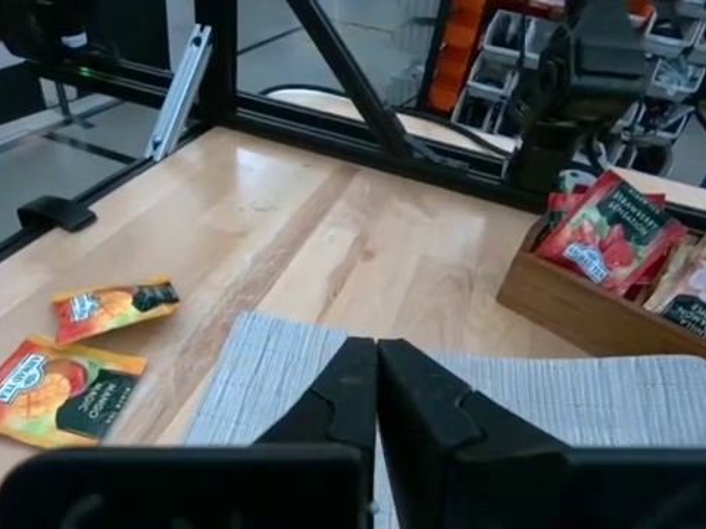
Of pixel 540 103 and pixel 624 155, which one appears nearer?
pixel 540 103

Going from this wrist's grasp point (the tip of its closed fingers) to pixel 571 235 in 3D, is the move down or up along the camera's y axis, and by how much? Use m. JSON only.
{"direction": "up", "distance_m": 0.039}

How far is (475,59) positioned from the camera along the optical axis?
1936 mm

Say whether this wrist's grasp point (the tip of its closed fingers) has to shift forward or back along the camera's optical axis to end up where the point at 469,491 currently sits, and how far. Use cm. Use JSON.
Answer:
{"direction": "back", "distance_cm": 5.5}

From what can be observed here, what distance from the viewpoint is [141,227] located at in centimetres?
38.6

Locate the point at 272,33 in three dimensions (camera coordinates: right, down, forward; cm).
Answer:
(-63.2, -180.8, 368.6)

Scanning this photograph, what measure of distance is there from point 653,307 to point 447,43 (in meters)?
2.25

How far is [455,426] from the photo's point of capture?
0.211 feet

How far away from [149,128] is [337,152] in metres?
2.20

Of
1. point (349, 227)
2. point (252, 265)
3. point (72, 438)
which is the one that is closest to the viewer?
point (72, 438)

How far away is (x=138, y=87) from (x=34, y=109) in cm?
210.5

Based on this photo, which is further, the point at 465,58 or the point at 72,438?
the point at 465,58

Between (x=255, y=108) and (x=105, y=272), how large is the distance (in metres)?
0.32

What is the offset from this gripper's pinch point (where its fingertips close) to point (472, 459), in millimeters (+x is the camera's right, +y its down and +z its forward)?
(9, 3, -54)

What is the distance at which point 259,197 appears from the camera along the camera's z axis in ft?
1.47

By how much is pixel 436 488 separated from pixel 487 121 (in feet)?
6.99

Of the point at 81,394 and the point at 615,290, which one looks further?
the point at 615,290

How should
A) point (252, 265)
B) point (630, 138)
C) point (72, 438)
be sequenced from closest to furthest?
point (72, 438), point (252, 265), point (630, 138)

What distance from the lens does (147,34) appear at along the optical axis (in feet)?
8.79

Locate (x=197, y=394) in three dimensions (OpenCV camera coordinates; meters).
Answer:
(-0.090, 0.075, 0.270)

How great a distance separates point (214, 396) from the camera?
0.27 meters

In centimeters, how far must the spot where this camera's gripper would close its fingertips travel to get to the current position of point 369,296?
25.2

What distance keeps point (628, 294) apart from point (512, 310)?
0.08 m

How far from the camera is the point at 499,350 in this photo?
33.7 cm

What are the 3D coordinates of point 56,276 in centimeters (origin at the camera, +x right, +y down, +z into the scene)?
(-21.1, 0.9, 32.6)

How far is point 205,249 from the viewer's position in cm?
37.6

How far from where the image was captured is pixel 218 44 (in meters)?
0.50
